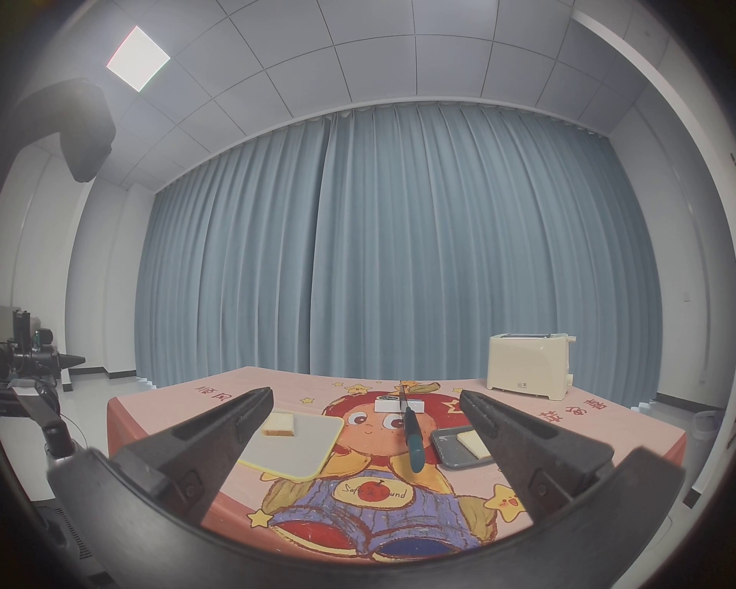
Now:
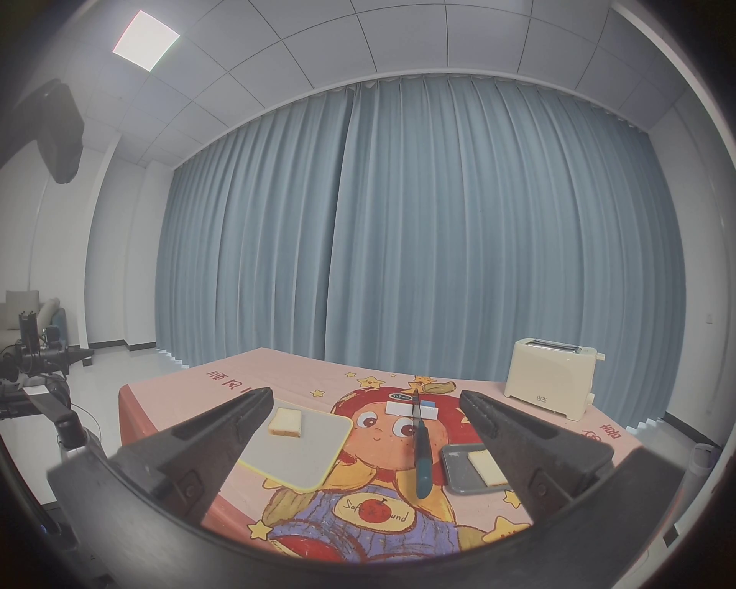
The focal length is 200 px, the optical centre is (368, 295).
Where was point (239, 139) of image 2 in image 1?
[221, 165]
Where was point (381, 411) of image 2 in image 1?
[370, 410]
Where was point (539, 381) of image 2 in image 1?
[517, 369]
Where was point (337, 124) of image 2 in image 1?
[315, 151]
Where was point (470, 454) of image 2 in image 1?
[459, 436]
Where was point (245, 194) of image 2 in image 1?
[226, 218]
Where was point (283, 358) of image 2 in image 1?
[270, 374]
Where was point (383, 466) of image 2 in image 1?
[377, 454]
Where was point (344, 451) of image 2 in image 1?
[338, 445]
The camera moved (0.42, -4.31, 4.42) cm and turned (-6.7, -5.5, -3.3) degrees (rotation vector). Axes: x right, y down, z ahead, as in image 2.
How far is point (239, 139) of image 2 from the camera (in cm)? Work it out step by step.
Same point in image 1: (221, 165)
Lens distortion: too large to triangulate
Depth ≈ 157.2 cm
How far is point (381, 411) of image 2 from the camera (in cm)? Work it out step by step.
Same point in image 1: (370, 410)
Lens distortion: too large to triangulate
Depth ≈ 41.3 cm
